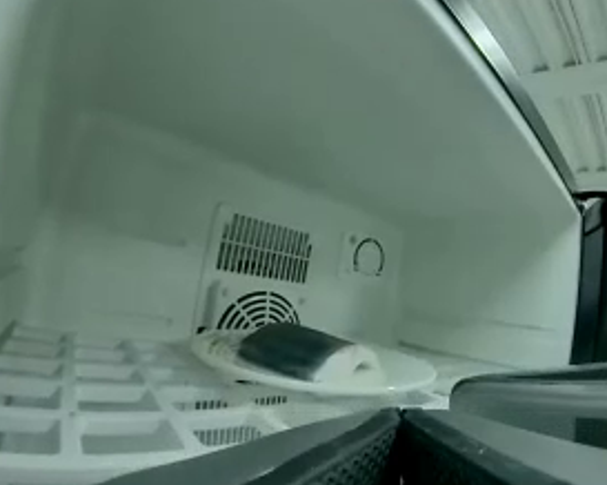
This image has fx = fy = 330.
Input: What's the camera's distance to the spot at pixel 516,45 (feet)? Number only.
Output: 7.8
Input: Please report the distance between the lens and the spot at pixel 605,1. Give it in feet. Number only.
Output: 5.0
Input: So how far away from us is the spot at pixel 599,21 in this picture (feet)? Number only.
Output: 5.6
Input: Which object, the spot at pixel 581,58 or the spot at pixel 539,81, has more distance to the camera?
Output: spot at pixel 539,81
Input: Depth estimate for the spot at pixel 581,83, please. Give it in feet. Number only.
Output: 7.5
